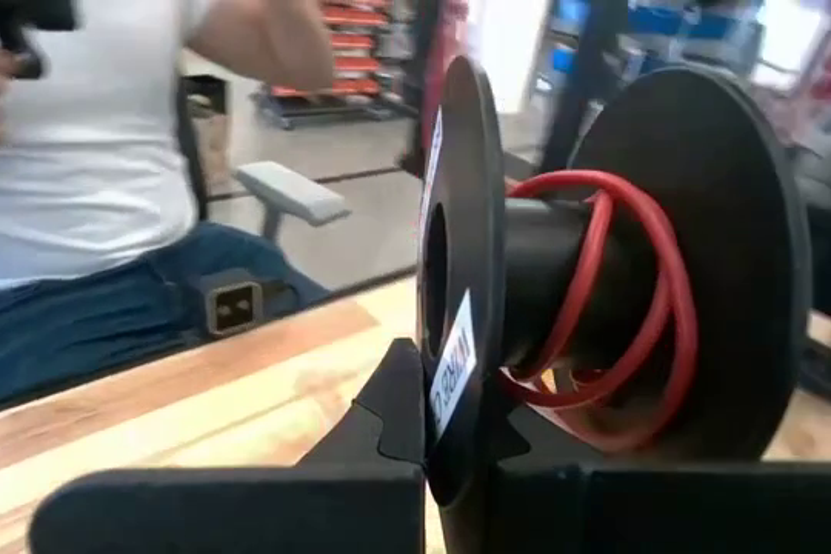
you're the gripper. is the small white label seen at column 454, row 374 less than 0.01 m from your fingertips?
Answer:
no
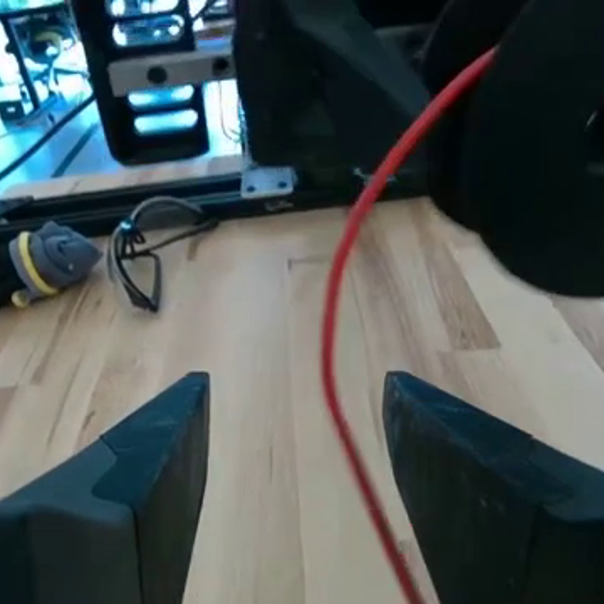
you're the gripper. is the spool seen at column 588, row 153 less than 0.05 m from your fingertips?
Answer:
no
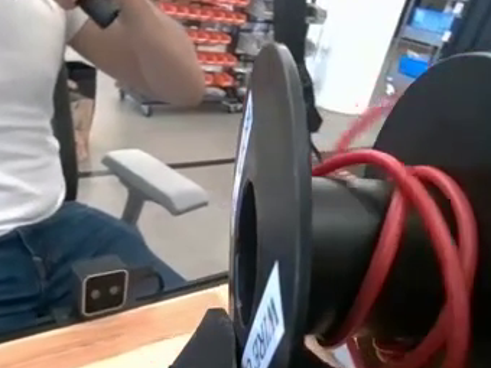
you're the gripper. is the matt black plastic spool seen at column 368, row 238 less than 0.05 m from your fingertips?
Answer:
yes
